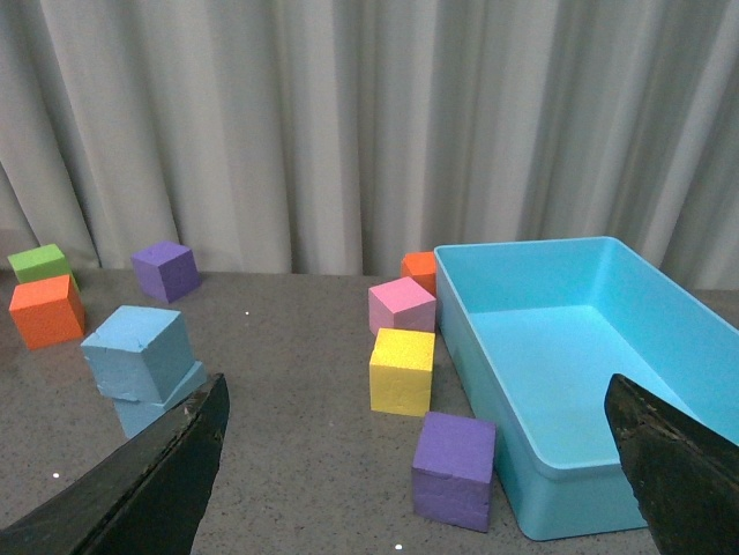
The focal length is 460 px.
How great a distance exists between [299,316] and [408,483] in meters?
0.29

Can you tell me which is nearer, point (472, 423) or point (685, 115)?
point (472, 423)

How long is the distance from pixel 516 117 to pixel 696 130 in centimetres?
23.0

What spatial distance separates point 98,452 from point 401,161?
50.5cm

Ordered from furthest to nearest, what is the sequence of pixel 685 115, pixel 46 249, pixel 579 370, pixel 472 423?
pixel 46 249 → pixel 685 115 → pixel 579 370 → pixel 472 423

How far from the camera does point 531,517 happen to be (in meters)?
0.33

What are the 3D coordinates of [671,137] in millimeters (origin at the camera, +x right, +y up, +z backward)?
(409, 198, -618)

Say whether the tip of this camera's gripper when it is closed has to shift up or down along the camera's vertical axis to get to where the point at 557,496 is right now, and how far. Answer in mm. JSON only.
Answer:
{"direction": "down", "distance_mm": 122}

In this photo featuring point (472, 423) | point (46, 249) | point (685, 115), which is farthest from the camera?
point (46, 249)

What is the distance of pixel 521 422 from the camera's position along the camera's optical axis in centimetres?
31.4

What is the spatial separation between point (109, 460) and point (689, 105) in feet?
2.40

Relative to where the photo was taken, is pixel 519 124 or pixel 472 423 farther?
pixel 519 124

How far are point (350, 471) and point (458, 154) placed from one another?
1.520 feet

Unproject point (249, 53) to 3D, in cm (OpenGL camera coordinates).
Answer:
(-14.8, 28.3, -56.3)

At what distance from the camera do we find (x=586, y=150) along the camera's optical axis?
0.64 meters

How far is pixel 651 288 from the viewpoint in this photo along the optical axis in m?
0.51

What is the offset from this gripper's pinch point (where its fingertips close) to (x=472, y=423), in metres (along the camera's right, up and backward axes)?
(0.074, -0.089, -0.265)

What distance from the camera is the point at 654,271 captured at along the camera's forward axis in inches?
19.93

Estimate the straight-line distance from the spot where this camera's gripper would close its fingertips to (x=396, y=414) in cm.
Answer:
37.5

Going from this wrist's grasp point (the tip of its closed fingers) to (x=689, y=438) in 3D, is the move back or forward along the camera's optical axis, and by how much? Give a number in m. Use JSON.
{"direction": "back", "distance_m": 0.024}

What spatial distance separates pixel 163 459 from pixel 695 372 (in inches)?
20.60

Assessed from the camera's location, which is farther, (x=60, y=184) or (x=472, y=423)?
(x=60, y=184)

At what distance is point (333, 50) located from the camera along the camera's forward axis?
21.95 inches

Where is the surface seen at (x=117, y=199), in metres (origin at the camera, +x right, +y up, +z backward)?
(-0.360, 0.119, -0.650)

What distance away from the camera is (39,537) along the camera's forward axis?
0.201 feet

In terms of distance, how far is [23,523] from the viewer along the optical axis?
0.06 m

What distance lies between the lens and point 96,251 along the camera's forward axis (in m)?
0.74
